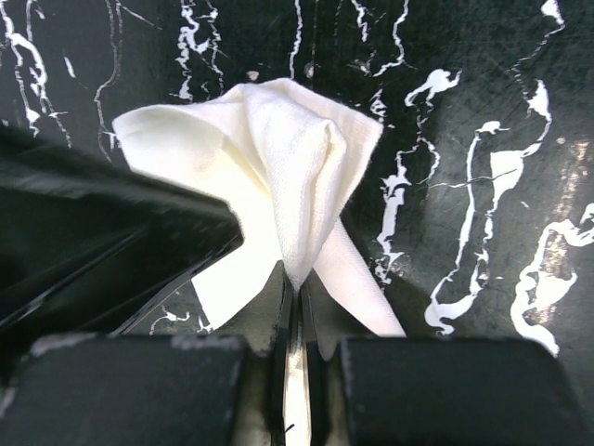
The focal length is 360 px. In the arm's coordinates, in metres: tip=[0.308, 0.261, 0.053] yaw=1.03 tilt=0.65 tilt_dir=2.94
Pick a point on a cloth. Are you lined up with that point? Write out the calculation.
Cloth: pixel (273, 148)
Spot straight below the gripper: (317, 243)
Gap right in the image ≈ -0.006 m
Gap up in the image ≈ 0.051 m
Image right, in the arm's axes = (cos(yaw), sin(yaw)) = (cos(1.03), sin(1.03)) = (0.515, 0.857)
Image up, in the arm's axes = (-sin(yaw), cos(yaw)) = (-0.857, 0.515)
Move = gap right * image right + gap up * image up = -0.006 * (0.515, 0.857) + 0.051 * (-0.857, 0.515) = (-0.047, 0.021) m
New position = tip + move = (0.308, 0.261) + (-0.047, 0.021) = (0.261, 0.282) m
Length of the move = sqrt((-0.047)^2 + 0.021^2) = 0.051 m
Lined up (within 0.02 m)? 0.051 >= 0.02, so no
